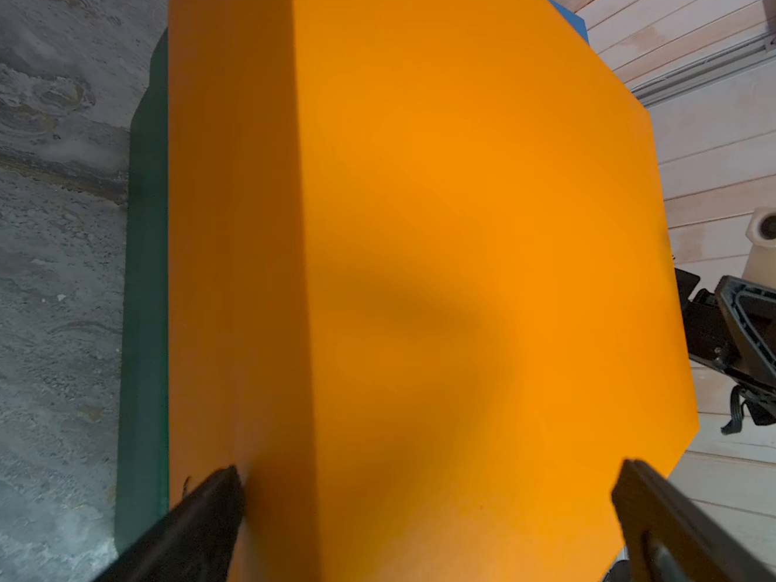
Prompt: Figure out the three-component gripper-frame offset to the orange box at (430,362). Answer in cm. No need to be exact.
Response: 0 cm left; 2 cm up; 1 cm forward

